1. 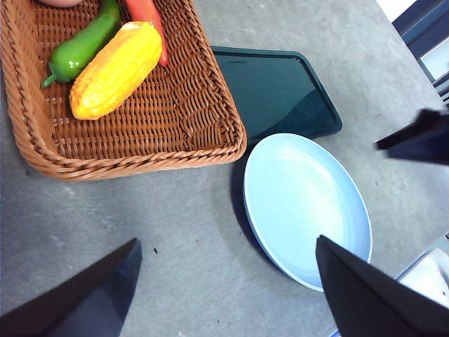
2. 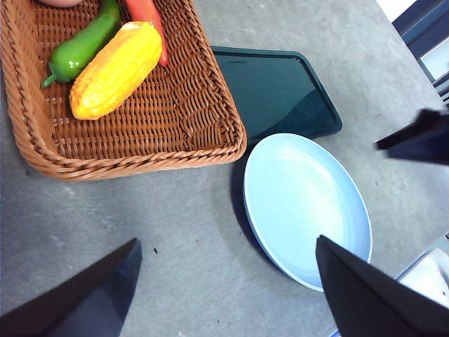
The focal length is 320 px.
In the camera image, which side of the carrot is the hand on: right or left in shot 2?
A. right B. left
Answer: A.
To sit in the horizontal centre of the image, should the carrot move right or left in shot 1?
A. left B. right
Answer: B.
